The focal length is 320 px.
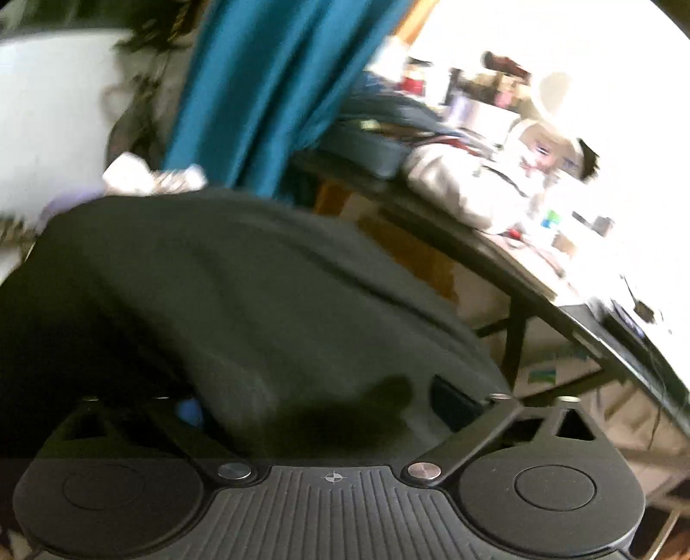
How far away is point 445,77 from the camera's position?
65.8cm

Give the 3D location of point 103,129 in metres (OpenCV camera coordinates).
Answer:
(-1.137, -0.861, 1.156)

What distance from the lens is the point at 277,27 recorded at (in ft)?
0.959

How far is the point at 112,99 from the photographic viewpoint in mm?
1085

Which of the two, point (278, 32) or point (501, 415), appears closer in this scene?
point (501, 415)

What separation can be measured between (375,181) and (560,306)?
0.418 m

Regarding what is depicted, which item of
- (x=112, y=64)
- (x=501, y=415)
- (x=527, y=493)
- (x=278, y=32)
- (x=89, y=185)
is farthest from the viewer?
(x=89, y=185)

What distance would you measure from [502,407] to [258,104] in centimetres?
43.5

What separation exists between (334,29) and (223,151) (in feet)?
0.782

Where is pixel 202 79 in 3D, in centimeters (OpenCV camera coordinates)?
(-17.4, -30.4, 34.1)

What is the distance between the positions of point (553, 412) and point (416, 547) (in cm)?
6.1

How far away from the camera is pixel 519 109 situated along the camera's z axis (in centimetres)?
59.8

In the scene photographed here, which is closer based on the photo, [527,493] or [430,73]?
[527,493]

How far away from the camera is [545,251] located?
0.532 metres

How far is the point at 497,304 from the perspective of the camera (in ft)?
2.868

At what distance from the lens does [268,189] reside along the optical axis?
46.1 centimetres

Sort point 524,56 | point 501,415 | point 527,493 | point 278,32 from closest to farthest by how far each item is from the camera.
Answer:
point 527,493
point 501,415
point 278,32
point 524,56

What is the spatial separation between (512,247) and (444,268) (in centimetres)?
31.6

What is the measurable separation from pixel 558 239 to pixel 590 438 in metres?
0.636

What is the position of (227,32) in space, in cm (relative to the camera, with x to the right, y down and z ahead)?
(-13.1, -34.5, 29.3)

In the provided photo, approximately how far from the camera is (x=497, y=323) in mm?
850

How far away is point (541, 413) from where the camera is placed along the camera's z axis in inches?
2.86

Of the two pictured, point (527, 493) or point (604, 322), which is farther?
point (604, 322)
